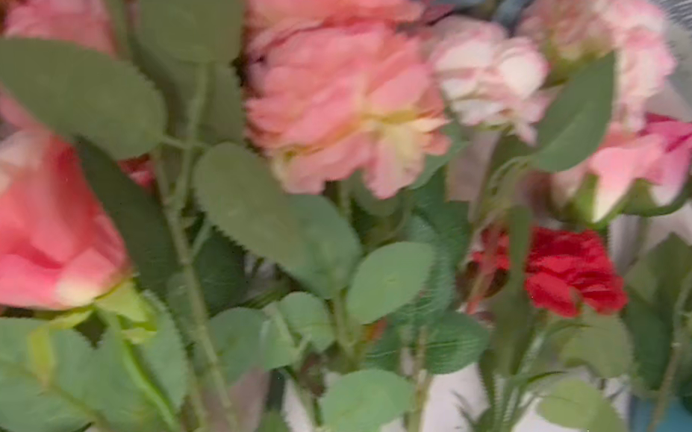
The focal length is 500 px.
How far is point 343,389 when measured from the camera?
0.19 metres

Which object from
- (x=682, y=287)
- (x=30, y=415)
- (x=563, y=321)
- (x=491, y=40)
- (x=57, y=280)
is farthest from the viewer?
(x=682, y=287)

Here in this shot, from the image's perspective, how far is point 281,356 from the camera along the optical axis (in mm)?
196

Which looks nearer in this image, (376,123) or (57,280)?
(57,280)

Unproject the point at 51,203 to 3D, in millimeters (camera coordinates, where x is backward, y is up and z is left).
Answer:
(-139, 3, 82)

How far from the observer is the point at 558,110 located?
0.23 meters

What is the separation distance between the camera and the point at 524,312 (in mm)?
262

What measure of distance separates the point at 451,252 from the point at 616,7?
0.389 ft

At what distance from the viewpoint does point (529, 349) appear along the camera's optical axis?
25.6cm

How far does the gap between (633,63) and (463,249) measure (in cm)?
10.4

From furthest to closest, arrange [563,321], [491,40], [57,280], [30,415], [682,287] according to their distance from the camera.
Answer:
[682,287], [563,321], [491,40], [30,415], [57,280]

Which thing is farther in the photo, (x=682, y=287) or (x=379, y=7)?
(x=682, y=287)

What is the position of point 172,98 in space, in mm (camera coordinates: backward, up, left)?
(-164, 34, 55)

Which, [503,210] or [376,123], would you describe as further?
[503,210]

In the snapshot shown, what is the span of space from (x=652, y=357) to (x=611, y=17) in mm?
186

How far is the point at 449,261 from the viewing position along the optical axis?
0.24m

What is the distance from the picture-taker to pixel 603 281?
23.9 centimetres

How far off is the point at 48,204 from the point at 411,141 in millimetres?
117

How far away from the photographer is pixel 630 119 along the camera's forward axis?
261 mm

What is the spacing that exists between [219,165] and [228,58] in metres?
0.03

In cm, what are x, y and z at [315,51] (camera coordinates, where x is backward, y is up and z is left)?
(-16.5, 4.7, 1.0)

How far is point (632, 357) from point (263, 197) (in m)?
0.25

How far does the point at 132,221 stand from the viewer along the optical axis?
0.510 feet
